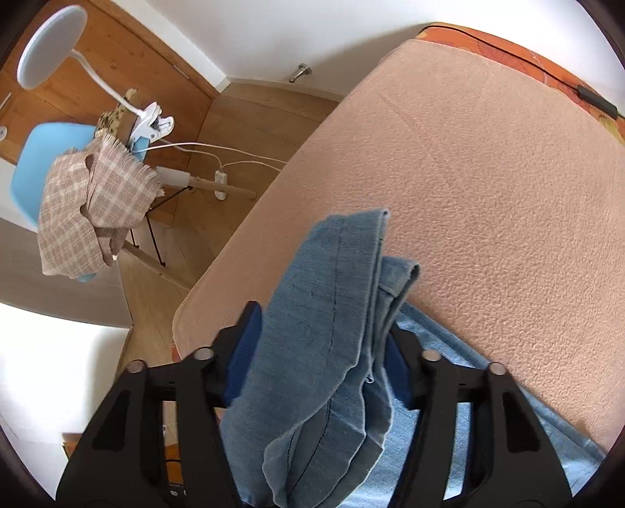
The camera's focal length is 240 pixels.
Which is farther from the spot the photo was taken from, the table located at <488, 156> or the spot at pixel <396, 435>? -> The table located at <488, 156>
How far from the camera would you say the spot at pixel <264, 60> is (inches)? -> 27.6 inches
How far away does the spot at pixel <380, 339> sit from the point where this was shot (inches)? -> 3.9 inches
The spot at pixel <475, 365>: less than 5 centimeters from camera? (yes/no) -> No
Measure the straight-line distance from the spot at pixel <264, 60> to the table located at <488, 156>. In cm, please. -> 90.3 centimeters
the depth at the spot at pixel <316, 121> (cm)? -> 70.3 centimeters
